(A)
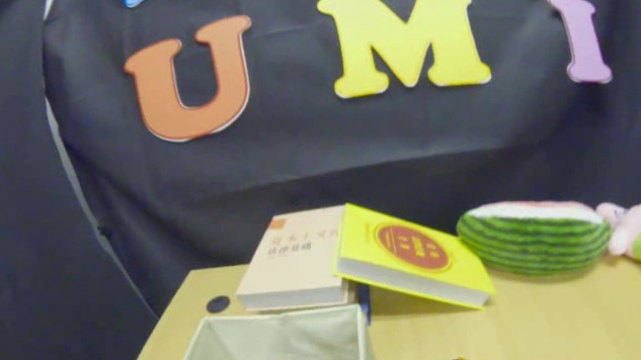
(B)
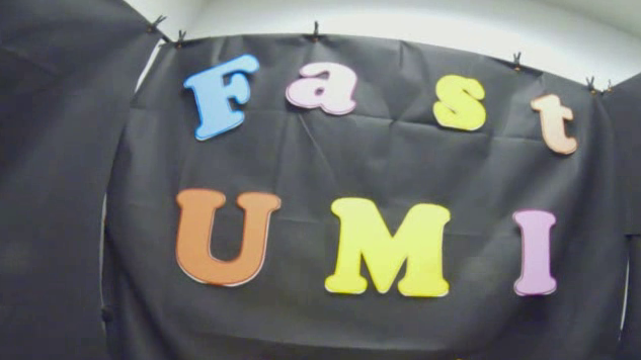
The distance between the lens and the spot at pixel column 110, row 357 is 30.0 in.
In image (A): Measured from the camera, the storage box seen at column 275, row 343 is 13.0 in away.
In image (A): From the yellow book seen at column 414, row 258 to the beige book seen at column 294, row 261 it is 7.4 in.
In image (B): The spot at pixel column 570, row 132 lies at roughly 38.8 in from the camera.
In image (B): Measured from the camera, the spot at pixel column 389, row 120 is 39.9 in away.
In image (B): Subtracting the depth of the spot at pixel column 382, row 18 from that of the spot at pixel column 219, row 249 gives -12.4 in.
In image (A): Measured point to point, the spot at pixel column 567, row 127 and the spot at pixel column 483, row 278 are 21.2 in apart.
